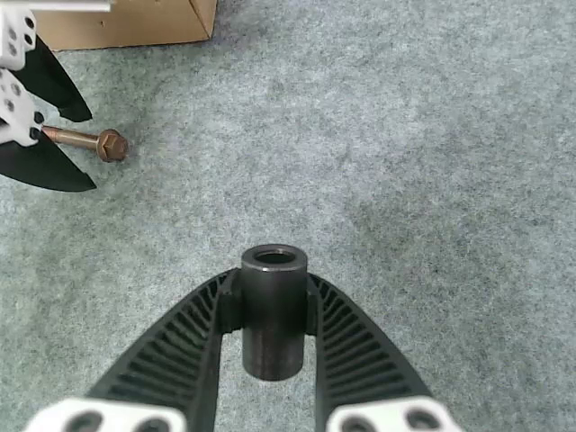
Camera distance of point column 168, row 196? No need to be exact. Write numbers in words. Twenty-five centimetres
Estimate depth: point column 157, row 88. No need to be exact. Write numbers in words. Twenty-seven centimetres
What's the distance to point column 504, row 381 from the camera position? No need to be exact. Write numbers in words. Nineteen centimetres
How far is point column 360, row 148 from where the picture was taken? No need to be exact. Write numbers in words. Twenty-four centimetres
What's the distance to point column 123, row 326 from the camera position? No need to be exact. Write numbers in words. Twenty-three centimetres
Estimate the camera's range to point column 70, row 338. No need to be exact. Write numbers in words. Twenty-three centimetres
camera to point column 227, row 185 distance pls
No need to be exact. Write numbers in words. Twenty-four centimetres
